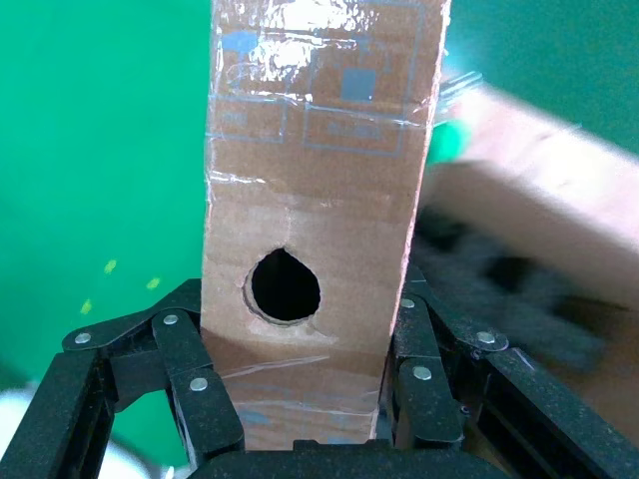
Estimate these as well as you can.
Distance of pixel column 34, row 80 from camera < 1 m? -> Yes
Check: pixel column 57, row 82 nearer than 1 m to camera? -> Yes
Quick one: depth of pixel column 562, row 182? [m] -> ~0.512 m
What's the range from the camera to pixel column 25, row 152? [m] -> ~0.541 m
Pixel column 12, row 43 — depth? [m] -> ~0.536 m
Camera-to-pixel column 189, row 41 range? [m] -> ~0.528 m
